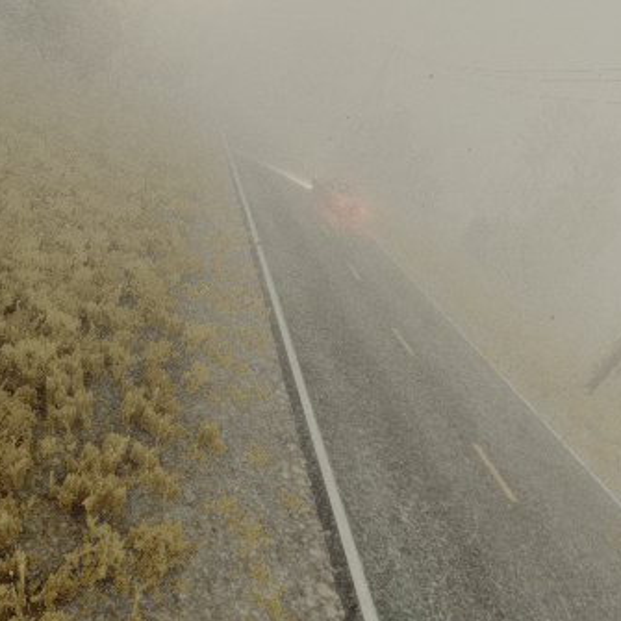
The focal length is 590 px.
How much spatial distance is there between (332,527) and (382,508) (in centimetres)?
104

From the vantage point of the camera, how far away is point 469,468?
1090 cm

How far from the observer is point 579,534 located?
10675 mm

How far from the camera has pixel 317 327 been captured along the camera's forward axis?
13823 millimetres

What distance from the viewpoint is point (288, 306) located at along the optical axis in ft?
46.7

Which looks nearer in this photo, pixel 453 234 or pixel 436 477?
pixel 436 477

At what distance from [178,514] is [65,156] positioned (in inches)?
504

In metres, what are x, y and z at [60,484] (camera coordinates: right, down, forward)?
(-2.72, 1.86, 6.41)

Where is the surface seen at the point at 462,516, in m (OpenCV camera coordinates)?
(2.19, 2.97, 9.35)

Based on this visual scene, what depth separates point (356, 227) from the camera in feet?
96.2

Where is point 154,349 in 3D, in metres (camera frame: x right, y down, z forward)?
(-2.39, 0.56, 8.95)

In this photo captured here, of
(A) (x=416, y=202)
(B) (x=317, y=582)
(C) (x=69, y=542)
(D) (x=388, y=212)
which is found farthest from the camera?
(A) (x=416, y=202)

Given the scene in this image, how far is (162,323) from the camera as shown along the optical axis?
1050 centimetres

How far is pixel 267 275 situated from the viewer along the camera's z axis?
15759 millimetres

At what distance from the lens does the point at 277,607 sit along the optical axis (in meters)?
6.30

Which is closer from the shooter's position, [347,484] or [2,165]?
[347,484]

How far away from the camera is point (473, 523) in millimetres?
9309

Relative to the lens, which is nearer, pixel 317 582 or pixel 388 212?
pixel 317 582

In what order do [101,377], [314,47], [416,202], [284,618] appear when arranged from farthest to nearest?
[314,47]
[416,202]
[101,377]
[284,618]

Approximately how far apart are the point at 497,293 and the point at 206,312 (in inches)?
853

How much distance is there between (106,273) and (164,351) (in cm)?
245
